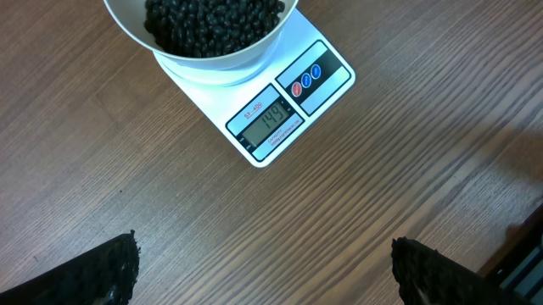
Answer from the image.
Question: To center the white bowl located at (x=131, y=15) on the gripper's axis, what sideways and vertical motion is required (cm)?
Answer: 12.5 cm left / 7.6 cm up

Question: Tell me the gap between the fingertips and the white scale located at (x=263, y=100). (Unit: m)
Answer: 0.217 m

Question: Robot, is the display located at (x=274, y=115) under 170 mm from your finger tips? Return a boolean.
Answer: false

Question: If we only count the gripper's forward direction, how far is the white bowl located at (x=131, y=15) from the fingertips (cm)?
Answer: 19.8 cm

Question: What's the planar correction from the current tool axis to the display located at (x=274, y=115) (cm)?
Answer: 0.2 cm right / 2.1 cm down

